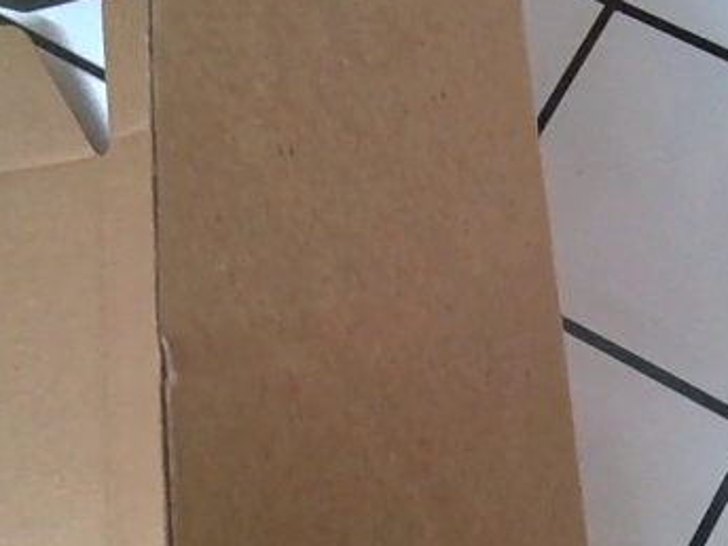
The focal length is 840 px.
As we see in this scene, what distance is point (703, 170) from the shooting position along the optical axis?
0.817 ft

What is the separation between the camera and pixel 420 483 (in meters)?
0.077

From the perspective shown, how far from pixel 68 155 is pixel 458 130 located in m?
0.224

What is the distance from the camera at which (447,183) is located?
0.089 metres

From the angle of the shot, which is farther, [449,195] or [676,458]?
[676,458]

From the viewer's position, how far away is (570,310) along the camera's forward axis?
0.244m

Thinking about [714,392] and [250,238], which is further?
[714,392]

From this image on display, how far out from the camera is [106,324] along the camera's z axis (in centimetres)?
26.7

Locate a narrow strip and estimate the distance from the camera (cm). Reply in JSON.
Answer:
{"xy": [365, 369], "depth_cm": 7.9}

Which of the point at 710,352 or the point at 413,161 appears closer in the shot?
the point at 413,161

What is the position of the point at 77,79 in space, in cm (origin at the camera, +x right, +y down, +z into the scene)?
(-9.5, -6.4, 29.5)

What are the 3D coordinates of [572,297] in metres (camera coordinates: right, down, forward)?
(0.062, 0.007, 0.244)

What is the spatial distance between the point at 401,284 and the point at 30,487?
0.693 feet

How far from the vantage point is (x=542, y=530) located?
80mm

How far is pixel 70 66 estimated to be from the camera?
298 millimetres

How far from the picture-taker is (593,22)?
269 millimetres

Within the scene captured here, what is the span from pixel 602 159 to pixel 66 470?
0.617 ft

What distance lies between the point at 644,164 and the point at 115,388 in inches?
6.91
